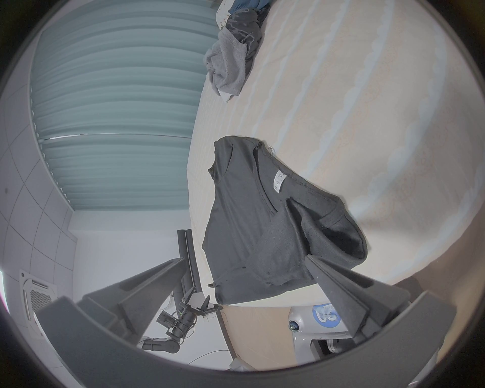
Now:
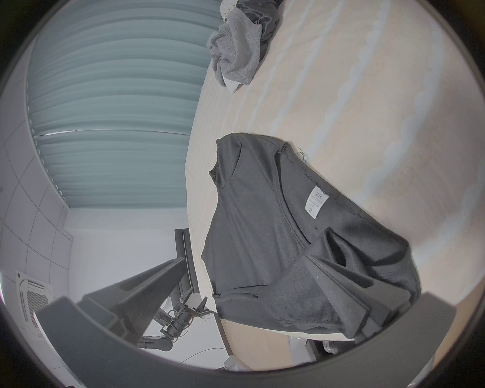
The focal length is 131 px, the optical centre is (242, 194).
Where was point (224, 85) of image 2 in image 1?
[219, 95]
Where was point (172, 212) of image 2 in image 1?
[174, 213]
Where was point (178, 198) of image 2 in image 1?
[179, 200]
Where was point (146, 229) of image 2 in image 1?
[148, 230]
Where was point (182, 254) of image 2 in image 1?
[184, 254]
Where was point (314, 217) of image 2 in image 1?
[278, 191]
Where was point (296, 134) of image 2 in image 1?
[267, 134]
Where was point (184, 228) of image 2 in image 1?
[186, 229]
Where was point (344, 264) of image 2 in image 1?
[299, 223]
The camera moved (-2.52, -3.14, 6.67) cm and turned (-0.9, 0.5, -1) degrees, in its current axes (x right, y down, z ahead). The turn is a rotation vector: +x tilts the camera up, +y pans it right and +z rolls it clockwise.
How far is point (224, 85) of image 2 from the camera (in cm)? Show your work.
Same point in image 1: (219, 95)
Lens distortion: too large to triangulate
Estimated depth ≈ 36.2 cm
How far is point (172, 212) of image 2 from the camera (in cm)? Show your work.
Same point in image 1: (174, 213)
Lens distortion: too large to triangulate
Estimated depth ≈ 245.1 cm
